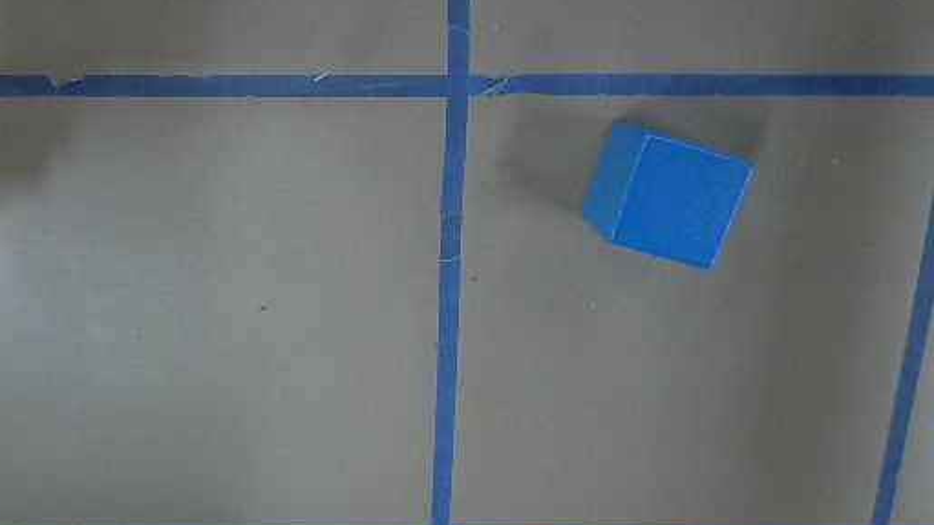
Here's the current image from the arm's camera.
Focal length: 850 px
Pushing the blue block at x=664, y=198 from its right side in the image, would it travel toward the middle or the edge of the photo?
the middle
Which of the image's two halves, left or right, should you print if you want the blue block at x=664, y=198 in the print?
right
